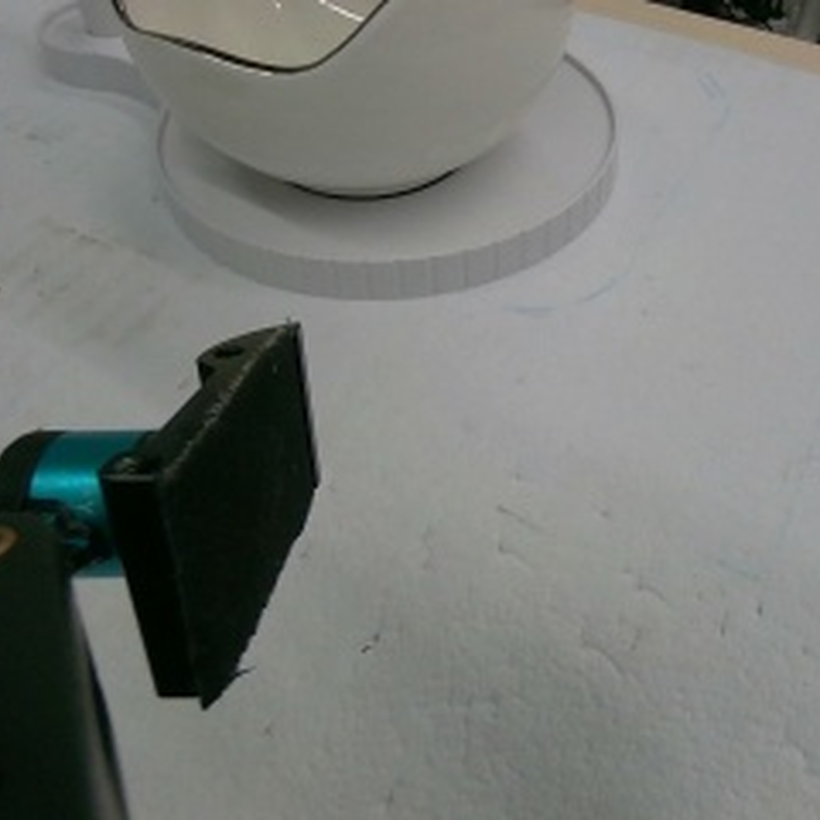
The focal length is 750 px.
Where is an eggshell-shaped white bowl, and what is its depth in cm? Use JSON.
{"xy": [357, 104], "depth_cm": 18.9}
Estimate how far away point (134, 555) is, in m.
0.072
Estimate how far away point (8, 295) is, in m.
0.228
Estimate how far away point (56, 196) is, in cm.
26.0
